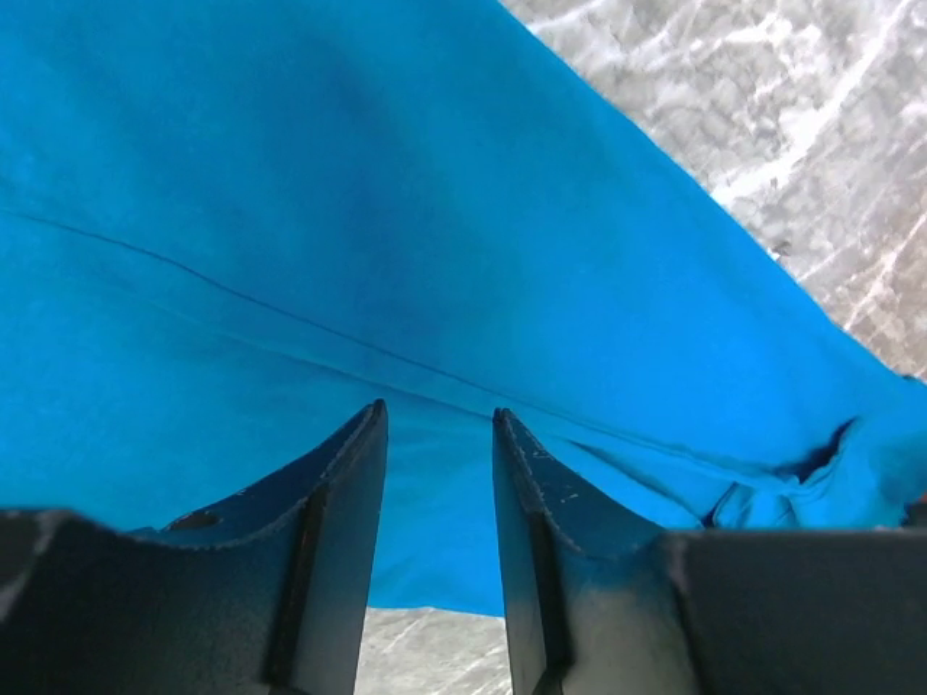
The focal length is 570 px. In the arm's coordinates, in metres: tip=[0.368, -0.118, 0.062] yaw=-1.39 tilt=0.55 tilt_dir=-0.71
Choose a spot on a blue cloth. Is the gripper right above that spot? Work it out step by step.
Blue cloth: pixel (284, 213)
Where the gripper would land: (381, 334)
Gap right in the image: about -0.025 m
Gap up in the image: about 0.044 m
Image right, in the arm's axes = (cos(yaw), sin(yaw)) = (cos(-1.39), sin(-1.39)) = (0.180, -0.984)
Image up, in the arm's axes = (-sin(yaw), cos(yaw)) = (0.984, 0.180)
Move = gap right * image right + gap up * image up = -0.025 * (0.180, -0.984) + 0.044 * (0.984, 0.180) = (0.039, 0.033) m
Target = tip + move = (0.368, -0.118) + (0.039, 0.033) = (0.407, -0.085) m
Length of the move = sqrt(0.039^2 + 0.033^2) = 0.051 m
Lined up (within 0.02 m)? 0.051 >= 0.02, so no
